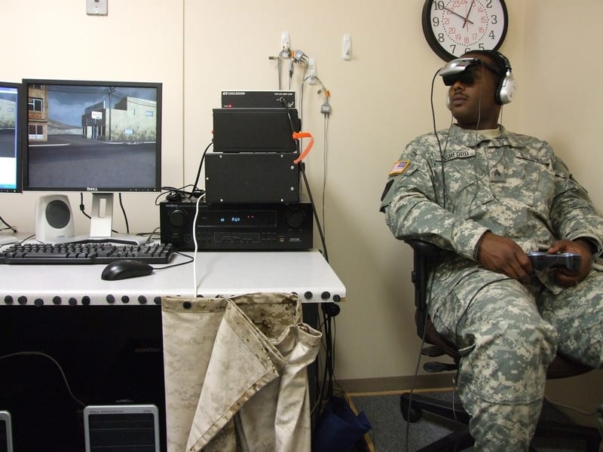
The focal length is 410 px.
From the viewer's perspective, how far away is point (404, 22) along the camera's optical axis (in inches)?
67.2

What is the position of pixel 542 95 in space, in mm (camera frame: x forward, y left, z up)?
(1701, -1007, 547)

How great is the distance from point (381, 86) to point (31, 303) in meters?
1.47

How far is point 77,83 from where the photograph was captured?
1241 millimetres

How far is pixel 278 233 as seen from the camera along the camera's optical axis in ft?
4.11

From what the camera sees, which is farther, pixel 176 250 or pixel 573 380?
pixel 573 380

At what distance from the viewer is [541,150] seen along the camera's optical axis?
142cm

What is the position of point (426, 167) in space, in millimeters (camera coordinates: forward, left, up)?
(1342, -411, 193)

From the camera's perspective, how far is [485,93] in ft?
4.66

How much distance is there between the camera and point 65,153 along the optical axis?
1.25 meters

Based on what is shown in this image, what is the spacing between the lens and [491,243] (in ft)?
3.59

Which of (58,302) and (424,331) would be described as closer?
(58,302)

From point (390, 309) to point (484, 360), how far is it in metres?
0.87

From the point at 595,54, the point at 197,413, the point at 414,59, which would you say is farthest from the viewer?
the point at 414,59

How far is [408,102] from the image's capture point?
1.74 meters

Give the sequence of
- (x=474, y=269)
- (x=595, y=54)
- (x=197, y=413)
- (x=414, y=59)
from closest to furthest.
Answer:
(x=197, y=413)
(x=474, y=269)
(x=595, y=54)
(x=414, y=59)

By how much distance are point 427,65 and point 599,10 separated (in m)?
0.60

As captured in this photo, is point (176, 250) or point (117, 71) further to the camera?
point (117, 71)

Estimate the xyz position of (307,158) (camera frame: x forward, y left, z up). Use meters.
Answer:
(1.71, -0.03, 0.28)

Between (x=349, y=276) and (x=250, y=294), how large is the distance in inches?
40.3

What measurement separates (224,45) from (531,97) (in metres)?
1.32

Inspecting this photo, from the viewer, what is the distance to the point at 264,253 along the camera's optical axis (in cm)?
124

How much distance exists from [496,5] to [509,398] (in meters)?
1.63
